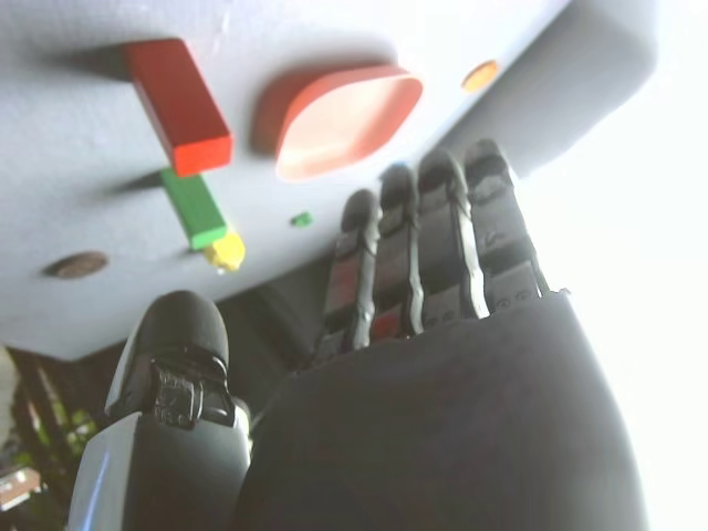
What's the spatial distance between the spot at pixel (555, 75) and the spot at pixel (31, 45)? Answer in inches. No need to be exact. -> 17
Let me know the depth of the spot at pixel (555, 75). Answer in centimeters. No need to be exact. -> 39
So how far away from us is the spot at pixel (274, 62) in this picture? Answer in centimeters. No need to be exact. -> 23
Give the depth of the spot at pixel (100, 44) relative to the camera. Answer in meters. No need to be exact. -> 0.16
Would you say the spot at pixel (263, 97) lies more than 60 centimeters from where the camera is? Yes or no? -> No
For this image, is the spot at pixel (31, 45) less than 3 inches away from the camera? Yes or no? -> No
